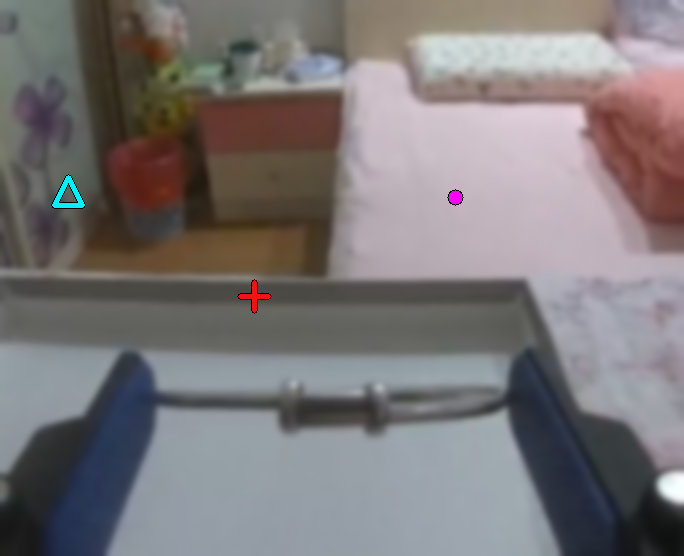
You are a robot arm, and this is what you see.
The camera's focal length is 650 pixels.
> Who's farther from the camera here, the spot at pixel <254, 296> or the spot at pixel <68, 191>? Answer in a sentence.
Of the pair the spot at pixel <254, 296> and the spot at pixel <68, 191>, the one farther out is the spot at pixel <68, 191>.
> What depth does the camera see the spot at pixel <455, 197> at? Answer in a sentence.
The estimated depth of the spot at pixel <455, 197> from the camera is 125 centimeters.
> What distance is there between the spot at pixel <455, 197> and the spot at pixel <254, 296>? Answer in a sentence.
In the real scene, the spot at pixel <455, 197> and the spot at pixel <254, 296> are separated by 93 centimeters, point to point.
